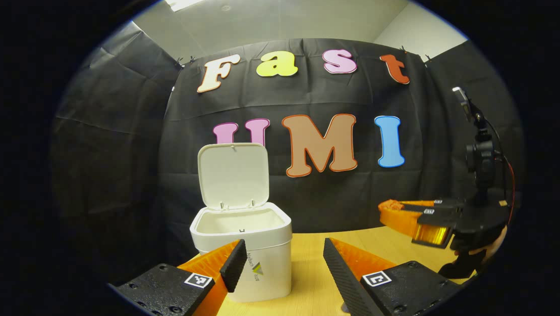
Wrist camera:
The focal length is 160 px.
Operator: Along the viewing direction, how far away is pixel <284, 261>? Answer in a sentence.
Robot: It's roughly 26.4 centimetres from the lens.
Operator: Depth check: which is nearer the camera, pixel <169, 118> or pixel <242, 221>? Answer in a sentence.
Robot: Pretty sure it's pixel <242, 221>.
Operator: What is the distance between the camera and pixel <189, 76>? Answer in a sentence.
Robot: It's roughly 84.6 centimetres from the lens.
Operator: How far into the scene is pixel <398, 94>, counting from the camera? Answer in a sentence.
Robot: It's 60.1 centimetres away.
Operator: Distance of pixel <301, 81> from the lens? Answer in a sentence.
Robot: The depth is 71.6 centimetres.
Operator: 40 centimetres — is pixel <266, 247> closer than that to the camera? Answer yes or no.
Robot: yes
